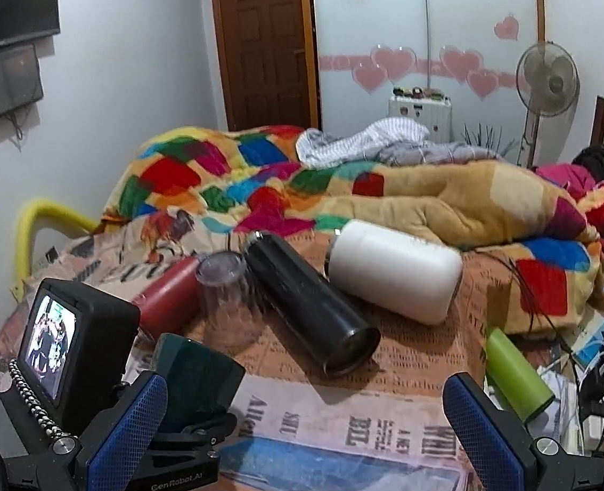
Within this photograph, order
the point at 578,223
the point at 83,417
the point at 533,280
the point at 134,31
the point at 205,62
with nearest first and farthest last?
the point at 83,417 → the point at 533,280 → the point at 578,223 → the point at 134,31 → the point at 205,62

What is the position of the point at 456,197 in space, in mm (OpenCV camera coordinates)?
(329, -110, 649)

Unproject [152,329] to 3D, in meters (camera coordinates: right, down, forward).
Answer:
(-0.161, 0.087, 0.318)

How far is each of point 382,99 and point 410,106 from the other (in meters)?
0.370

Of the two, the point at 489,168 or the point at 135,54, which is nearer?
the point at 489,168

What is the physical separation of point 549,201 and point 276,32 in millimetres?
2586

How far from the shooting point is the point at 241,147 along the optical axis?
106.6 centimetres

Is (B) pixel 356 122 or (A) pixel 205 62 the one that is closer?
(B) pixel 356 122

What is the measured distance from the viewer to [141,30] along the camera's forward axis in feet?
5.437

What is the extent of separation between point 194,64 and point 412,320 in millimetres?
2788

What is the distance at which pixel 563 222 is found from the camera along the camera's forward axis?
554 millimetres

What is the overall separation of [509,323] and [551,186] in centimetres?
35.6

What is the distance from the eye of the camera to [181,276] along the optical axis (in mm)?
360

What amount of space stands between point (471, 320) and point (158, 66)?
2402mm

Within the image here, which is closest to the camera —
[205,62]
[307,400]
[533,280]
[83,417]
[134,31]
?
[83,417]

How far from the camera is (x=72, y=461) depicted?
0.056 meters

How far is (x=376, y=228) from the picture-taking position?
13.77 inches

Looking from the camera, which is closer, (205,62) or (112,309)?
(112,309)

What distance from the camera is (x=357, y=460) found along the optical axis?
22.4 centimetres

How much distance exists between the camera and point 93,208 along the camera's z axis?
150.9cm

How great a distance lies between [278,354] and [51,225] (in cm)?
147.2

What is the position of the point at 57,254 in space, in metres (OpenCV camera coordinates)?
(-1.179, 0.004, 1.276)

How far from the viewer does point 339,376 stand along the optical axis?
297 mm
